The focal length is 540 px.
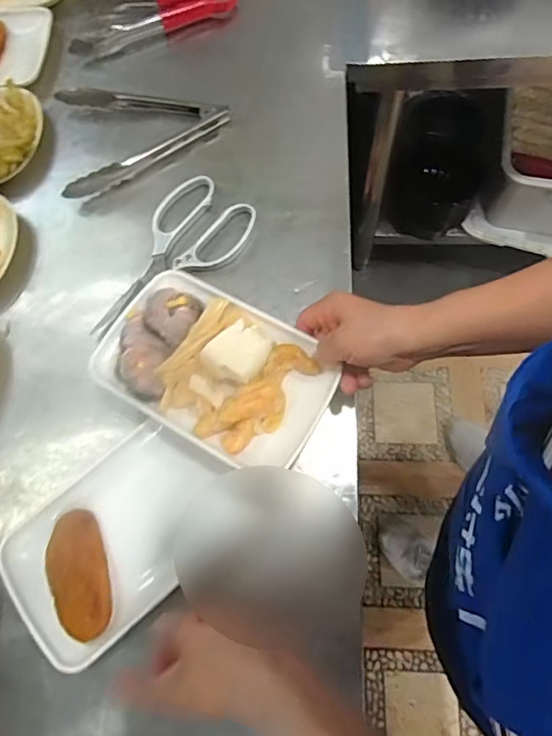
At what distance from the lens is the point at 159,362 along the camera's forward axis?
1.613 ft

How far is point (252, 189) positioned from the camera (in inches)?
23.74

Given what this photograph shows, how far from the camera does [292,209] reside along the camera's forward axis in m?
0.60

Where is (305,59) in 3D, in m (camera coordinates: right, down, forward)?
(0.043, -0.439, 0.716)

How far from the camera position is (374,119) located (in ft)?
3.62

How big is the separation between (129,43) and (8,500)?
57.9cm

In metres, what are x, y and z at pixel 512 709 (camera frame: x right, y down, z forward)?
(0.101, 0.144, 0.252)

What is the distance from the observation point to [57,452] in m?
0.54

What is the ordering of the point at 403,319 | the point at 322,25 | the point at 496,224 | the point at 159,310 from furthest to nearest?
the point at 496,224 > the point at 322,25 > the point at 159,310 > the point at 403,319

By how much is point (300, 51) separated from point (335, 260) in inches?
13.90

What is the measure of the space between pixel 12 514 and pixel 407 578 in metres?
0.90

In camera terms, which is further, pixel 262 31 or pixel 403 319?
pixel 262 31

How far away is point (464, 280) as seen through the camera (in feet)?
4.57

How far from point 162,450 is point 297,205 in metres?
0.30

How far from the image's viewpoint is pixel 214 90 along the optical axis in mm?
732

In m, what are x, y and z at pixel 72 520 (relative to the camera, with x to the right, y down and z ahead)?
(-0.185, 0.135, 0.519)

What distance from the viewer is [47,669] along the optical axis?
48.9 cm

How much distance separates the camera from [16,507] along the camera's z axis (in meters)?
0.52

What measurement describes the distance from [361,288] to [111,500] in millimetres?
951

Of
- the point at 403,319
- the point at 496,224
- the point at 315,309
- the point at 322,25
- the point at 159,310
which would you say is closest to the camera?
the point at 403,319

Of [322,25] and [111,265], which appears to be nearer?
[111,265]

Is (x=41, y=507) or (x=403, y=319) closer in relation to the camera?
(x=403, y=319)

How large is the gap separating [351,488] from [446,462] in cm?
81.5
